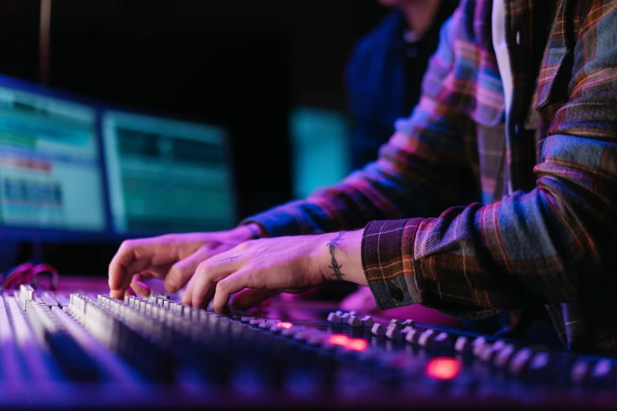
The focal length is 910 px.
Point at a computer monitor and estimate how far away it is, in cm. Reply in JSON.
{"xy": [167, 174], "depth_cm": 220.9}
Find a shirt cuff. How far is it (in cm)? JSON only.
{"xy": [391, 262], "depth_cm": 114.2}
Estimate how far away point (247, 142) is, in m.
2.815
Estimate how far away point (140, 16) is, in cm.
266.0
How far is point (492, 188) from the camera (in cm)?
154.2
